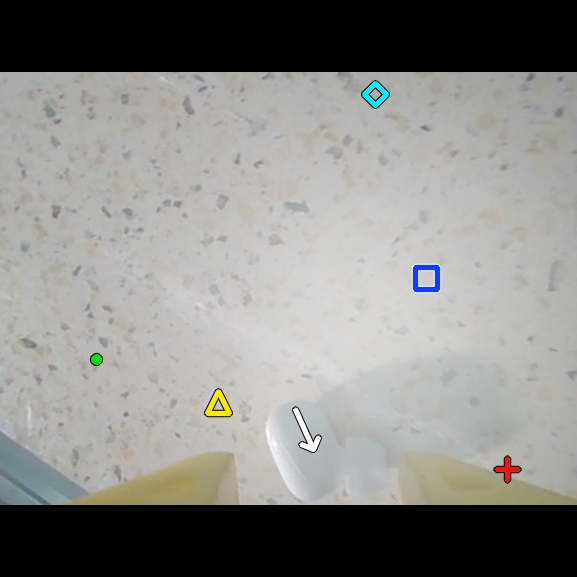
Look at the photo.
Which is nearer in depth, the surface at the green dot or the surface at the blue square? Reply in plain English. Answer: The surface at the blue square is the nearer one.
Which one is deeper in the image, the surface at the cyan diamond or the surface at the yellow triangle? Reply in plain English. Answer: The farther one is the surface at the yellow triangle.
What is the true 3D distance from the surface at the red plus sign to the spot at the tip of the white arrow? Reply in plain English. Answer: That's roughly 4.1 centimeters.
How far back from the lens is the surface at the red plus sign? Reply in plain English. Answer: Looks like 12.8 centimeters.
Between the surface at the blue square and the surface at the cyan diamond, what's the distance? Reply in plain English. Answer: Around 3.9 centimeters.
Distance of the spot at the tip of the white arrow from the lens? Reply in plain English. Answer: The camera is 13.3 centimeters from the spot at the tip of the white arrow.
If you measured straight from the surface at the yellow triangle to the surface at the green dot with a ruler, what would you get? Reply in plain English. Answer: Estimated: 3.5 centimeters.
